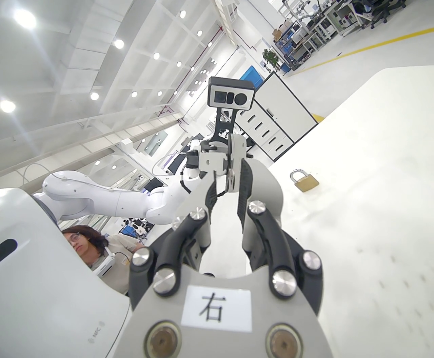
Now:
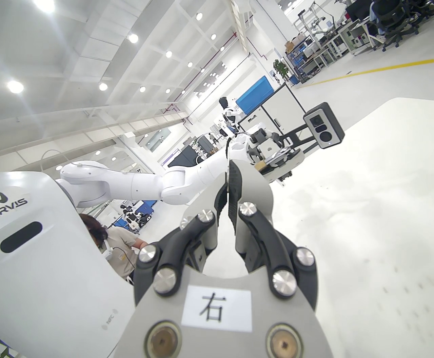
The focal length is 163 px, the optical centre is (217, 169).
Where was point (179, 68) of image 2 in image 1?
[169, 69]
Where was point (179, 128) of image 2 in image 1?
[175, 129]
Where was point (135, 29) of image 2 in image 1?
[120, 34]
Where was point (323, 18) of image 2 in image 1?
[308, 2]
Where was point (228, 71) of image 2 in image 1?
[218, 66]
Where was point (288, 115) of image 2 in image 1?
[280, 104]
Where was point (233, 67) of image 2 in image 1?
[223, 62]
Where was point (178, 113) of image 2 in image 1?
[173, 114]
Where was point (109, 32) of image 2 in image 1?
[93, 41]
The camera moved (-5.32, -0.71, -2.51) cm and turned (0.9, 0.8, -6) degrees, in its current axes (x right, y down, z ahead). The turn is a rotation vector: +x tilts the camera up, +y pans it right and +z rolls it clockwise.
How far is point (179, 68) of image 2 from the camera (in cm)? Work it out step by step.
Match in image 1: (169, 69)
Lens distortion: small
Without the rotation = (169, 69) rotated by (-0.9, -0.8, 6) degrees = (178, 68)
Shift in x = 178 - 179 = -1 px, too small to triangulate
Estimated depth ≈ 499.4 cm
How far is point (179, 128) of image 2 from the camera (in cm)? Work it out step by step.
Match in image 1: (175, 129)
Lens distortion: small
Without the rotation = (175, 129) rotated by (-0.9, -0.8, 6) degrees = (177, 127)
Shift in x = 177 - 179 = -2 px, too small to triangulate
Estimated depth ≈ 561.2 cm
